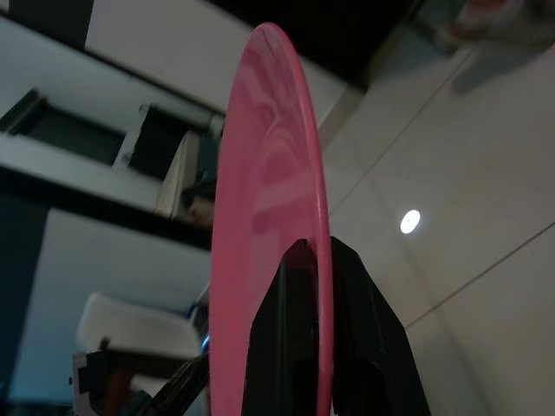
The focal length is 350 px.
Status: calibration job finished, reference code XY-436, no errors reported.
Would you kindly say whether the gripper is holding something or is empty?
The gripper is holding a pink object between its black fingers.

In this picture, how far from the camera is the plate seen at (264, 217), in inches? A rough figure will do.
7 in.

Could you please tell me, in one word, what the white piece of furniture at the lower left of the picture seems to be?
Chair

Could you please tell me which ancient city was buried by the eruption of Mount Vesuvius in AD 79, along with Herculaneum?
Pompeii

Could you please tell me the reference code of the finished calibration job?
The reference code is XY-436.

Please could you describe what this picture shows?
A black gripper holds a pink, plate-like object nearly edge-on in a dim room with a pale tiled floor and blurry furniture in the background.

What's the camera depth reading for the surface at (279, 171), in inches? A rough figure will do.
6 in.

